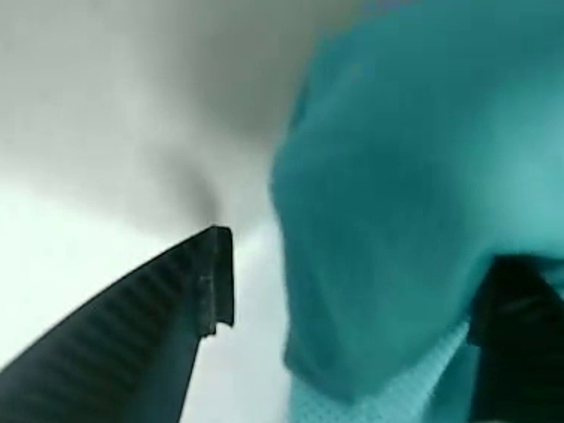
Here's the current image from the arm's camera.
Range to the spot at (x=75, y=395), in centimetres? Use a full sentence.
Relative to the camera, the spot at (x=75, y=395) sits at a depth of 9.2 cm.

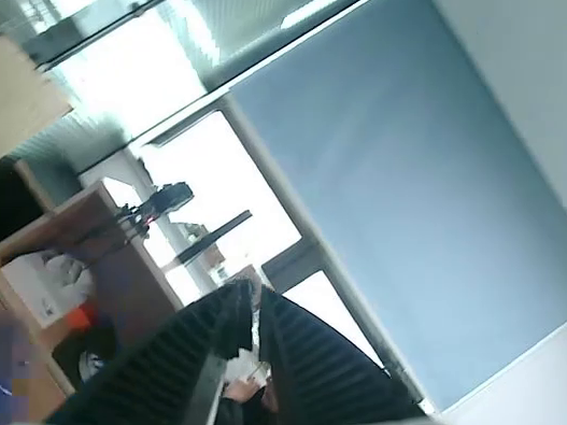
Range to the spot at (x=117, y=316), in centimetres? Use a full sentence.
Relative to the camera, the spot at (x=117, y=316) sits at a depth of 148.3 cm.

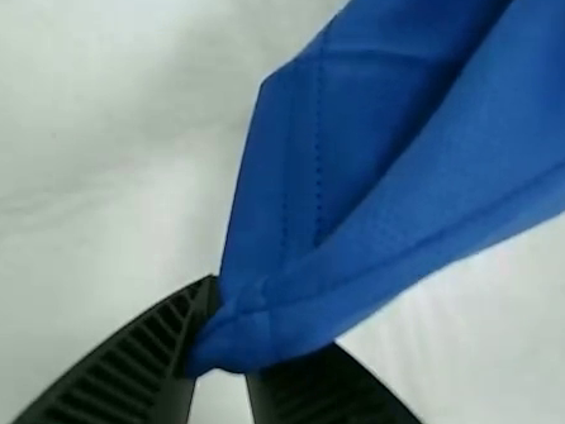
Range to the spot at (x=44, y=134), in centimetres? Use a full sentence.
Relative to the camera, the spot at (x=44, y=134) sits at a depth of 18.3 cm.

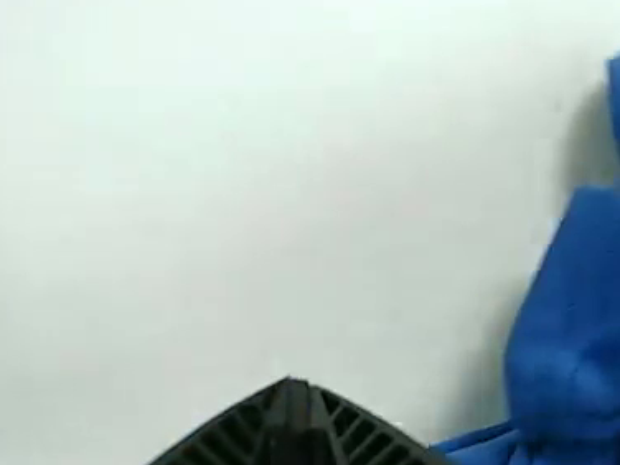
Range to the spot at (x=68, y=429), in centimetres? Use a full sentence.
Relative to the camera, the spot at (x=68, y=429) sits at a depth of 25.8 cm.

